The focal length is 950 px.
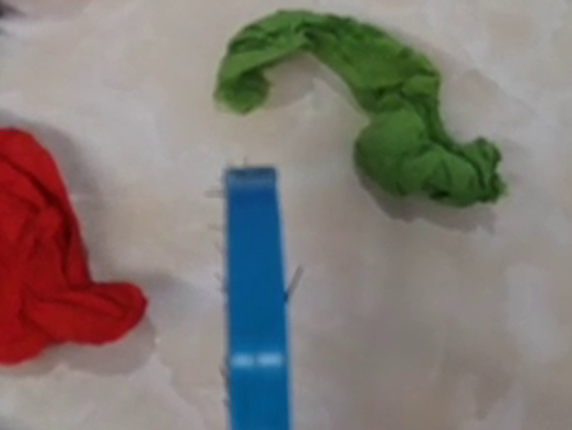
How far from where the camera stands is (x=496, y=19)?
0.26 m

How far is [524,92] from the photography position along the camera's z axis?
0.840 feet

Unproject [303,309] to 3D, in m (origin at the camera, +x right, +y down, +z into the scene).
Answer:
(0.004, 0.023, 0.229)

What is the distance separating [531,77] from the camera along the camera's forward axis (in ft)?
0.85

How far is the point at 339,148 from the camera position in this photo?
24.2 cm

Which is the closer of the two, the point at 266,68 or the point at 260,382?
the point at 260,382

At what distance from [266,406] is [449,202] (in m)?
0.12

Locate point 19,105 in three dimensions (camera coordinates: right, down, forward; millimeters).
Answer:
(-66, -28, 233)

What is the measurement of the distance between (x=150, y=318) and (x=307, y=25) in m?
0.08

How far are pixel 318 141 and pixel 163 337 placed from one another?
0.06m

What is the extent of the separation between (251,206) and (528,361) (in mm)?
118

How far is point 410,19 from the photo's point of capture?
10.13 inches

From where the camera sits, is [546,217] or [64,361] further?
[546,217]

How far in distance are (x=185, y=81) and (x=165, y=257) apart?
0.05 m

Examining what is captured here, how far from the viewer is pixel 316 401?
22.3cm

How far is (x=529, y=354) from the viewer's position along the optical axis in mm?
234

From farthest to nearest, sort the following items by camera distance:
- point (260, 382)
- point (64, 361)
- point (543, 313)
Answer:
point (543, 313) > point (64, 361) > point (260, 382)

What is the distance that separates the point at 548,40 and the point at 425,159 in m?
0.07

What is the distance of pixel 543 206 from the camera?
247mm

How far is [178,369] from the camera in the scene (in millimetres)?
220

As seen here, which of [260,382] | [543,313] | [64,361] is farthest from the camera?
[543,313]

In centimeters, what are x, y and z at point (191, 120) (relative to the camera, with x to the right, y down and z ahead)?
(-2.4, -2.4, 23.9)

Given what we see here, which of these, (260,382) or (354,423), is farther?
(354,423)
